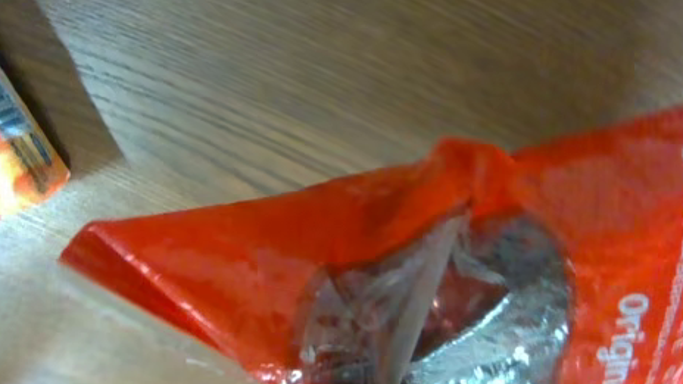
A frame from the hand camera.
**How far do you reckon pixel (91, 336) is from pixel (84, 5), in m?**
0.177 m

**What's the camera's distance to pixel (354, 100), in m?**
0.178 m

**Pixel (91, 336) — depth, in m?**
0.264 m

**What is the depth value of pixel (299, 11), in m?**
0.168 m

